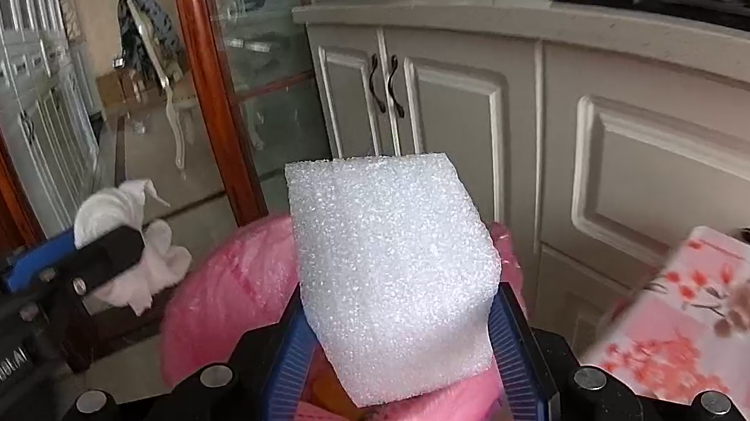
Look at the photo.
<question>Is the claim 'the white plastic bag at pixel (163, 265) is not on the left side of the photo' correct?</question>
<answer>no</answer>
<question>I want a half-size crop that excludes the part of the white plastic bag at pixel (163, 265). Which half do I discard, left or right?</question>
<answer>left</answer>
